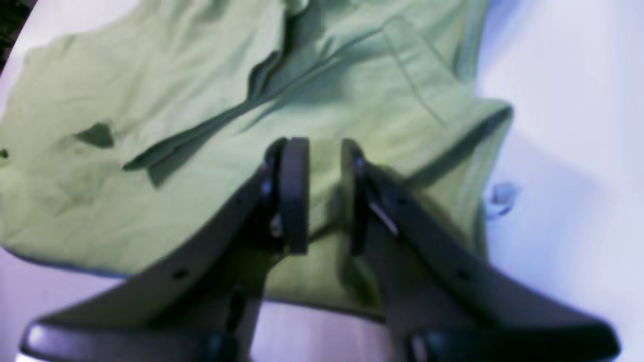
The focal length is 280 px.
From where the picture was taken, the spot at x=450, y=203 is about 10.9 cm away.
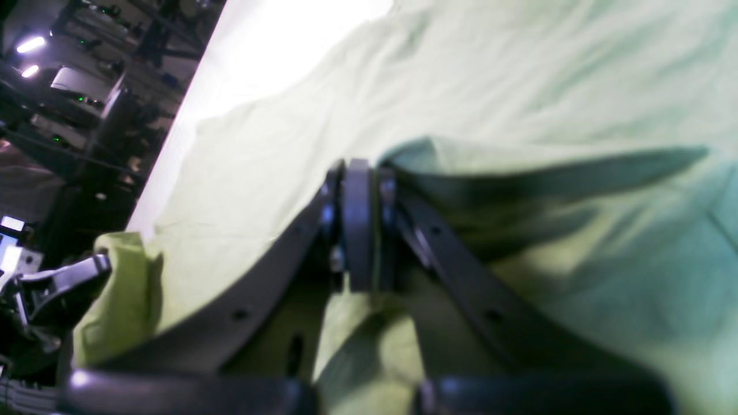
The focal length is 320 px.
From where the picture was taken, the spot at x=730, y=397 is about 8.9 cm away.
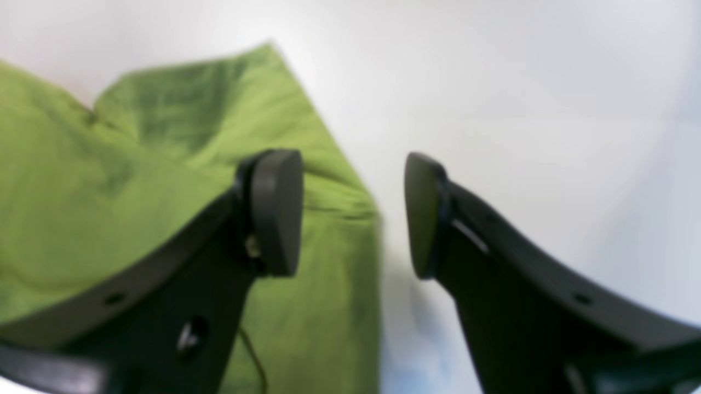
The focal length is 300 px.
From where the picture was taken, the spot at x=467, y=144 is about 16.5 cm away.
